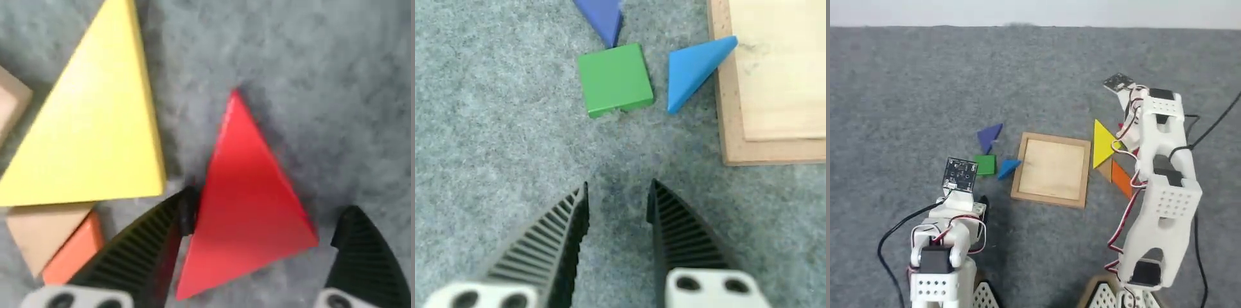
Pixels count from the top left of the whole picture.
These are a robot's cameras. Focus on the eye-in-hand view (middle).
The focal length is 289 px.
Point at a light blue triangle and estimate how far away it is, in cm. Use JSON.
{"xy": [693, 64], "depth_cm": 14.7}
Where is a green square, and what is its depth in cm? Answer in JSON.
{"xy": [613, 78], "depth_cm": 15.5}
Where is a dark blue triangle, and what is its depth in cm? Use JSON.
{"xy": [601, 16], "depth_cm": 16.5}
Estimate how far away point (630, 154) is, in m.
0.155
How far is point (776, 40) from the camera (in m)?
0.159
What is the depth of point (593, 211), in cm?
15.0
